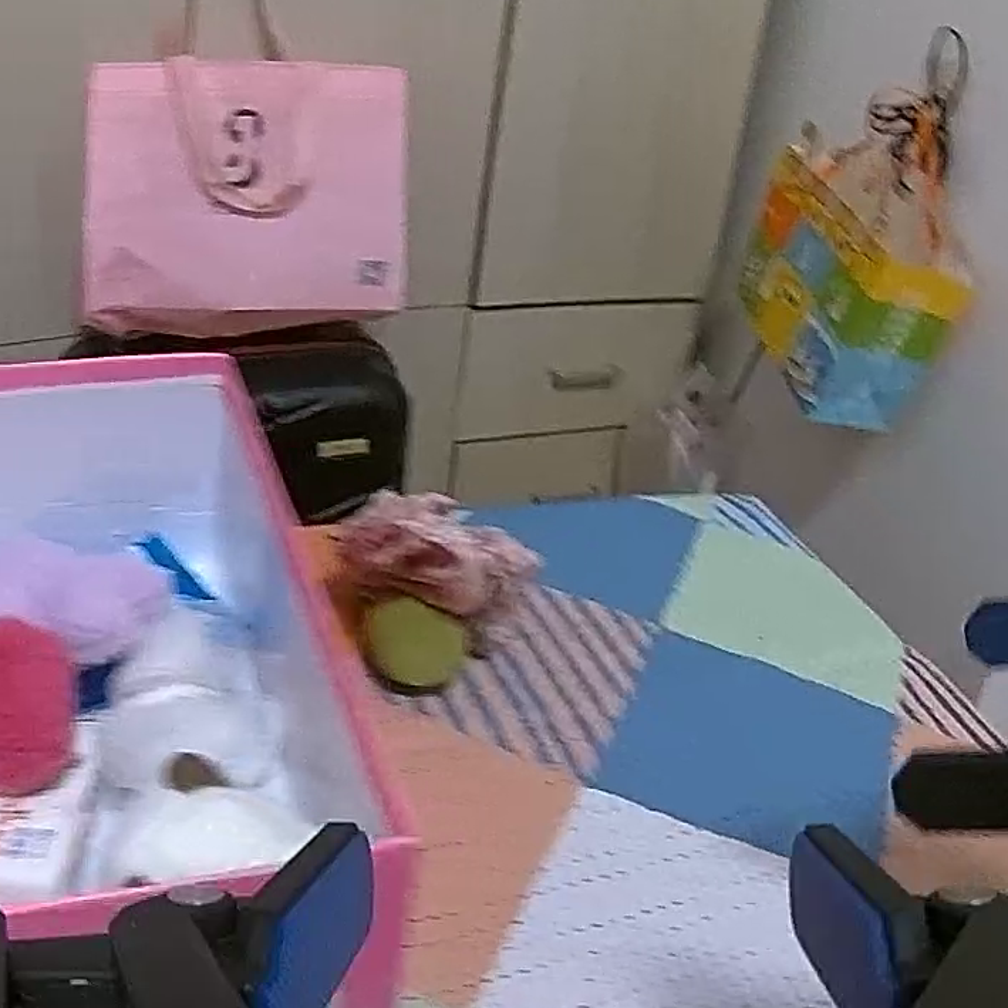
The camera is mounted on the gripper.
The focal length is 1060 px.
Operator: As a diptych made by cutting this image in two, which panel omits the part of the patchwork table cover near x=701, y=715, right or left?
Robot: Left
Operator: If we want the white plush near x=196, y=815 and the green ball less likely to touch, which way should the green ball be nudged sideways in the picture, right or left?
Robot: Right
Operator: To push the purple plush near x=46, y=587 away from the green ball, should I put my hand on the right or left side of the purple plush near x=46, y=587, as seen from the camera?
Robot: Right
